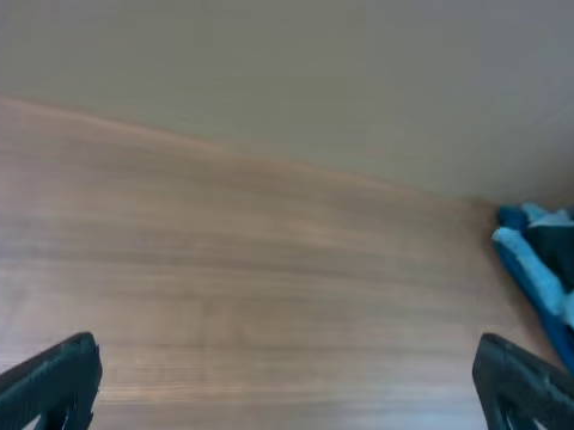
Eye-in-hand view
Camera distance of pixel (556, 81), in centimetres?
60.0 centimetres
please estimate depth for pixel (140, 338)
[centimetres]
35.6 centimetres
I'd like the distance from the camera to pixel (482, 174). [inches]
29.3 inches
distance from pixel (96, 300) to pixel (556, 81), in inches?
27.9 inches
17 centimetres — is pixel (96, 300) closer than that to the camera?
no
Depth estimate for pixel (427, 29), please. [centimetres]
50.8 centimetres
